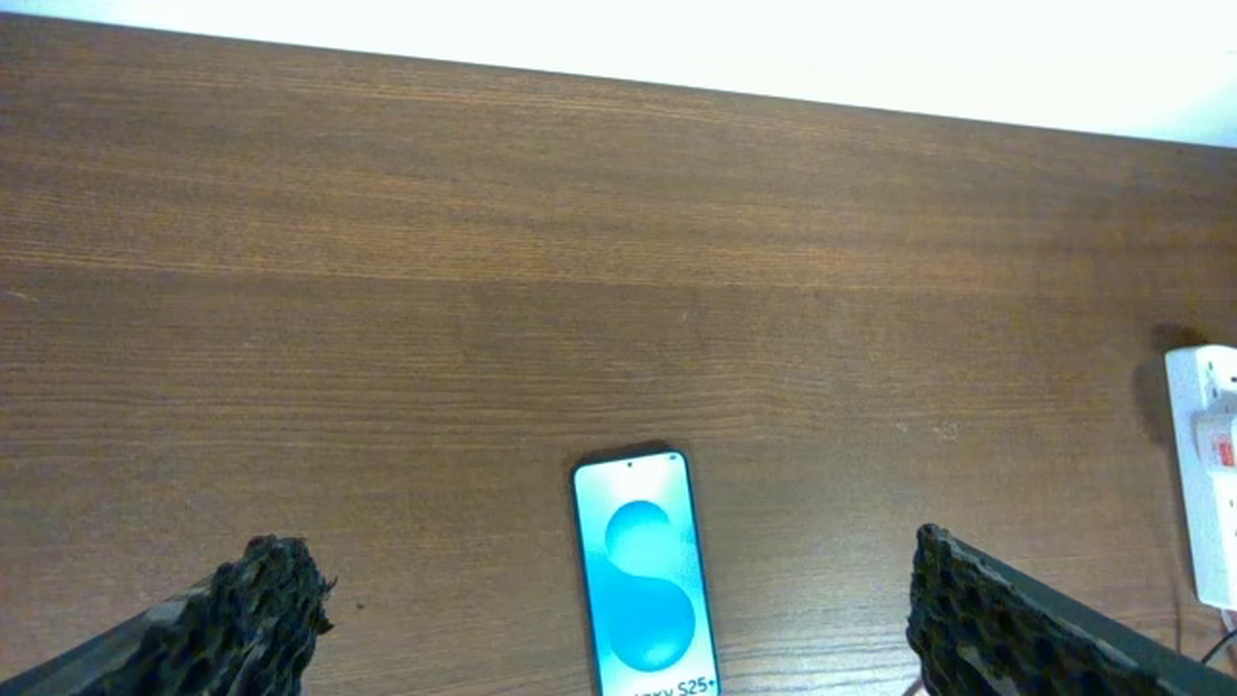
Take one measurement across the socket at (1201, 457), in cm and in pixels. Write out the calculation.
True size ≈ 20.4 cm
Opposite edges: (1201, 347), (1201, 600)
Size in the image = 600 − 347 = 253 px
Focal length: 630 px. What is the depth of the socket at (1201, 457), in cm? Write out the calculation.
Distance = focal length × true size / size in the image = 630 × 20.4 / 253 = 50.8 cm
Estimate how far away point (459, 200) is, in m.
0.40
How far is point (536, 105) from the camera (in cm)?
42.5
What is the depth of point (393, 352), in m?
0.38
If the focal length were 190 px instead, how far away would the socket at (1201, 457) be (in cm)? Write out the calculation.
Distance = focal length × true size / size in the image = 190 × 20.4 / 253 = 15.3 cm
